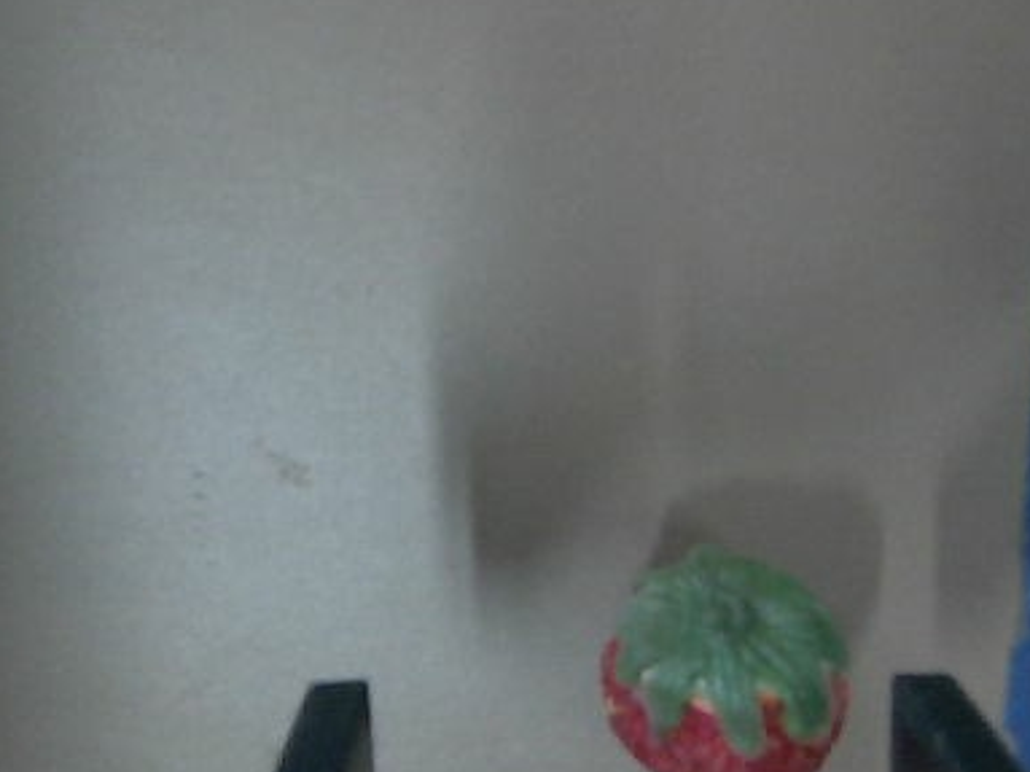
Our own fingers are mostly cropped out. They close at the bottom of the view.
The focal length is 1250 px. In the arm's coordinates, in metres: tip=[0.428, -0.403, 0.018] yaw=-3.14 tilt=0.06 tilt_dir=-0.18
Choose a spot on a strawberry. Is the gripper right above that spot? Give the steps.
Strawberry: at (724, 663)
Going straight down, the gripper lands at: (628, 710)
Offset right in the picture ≈ 0.012 m
Offset up in the picture ≈ 0.008 m
Picture right, in the arm's axes = (cos(yaw), sin(yaw)) = (cos(-3.14), sin(-3.14)) = (-1.000, -0.002)
Picture up, in the arm's axes = (-sin(yaw), cos(yaw)) = (0.002, -1.000)
Move = offset right · picture right + offset up · picture up = 0.012 · (-1.000, -0.002) + 0.008 · (0.002, -1.000) = (-0.012, -0.008) m
New position = tip + move = (0.428, -0.403) + (-0.012, -0.008) = (0.416, -0.411) m
Length of the move = √((-0.012)² + (-0.008)²) = 0.014 m
Lined up (within 0.02 m)? 0.014 < 0.02, so yes
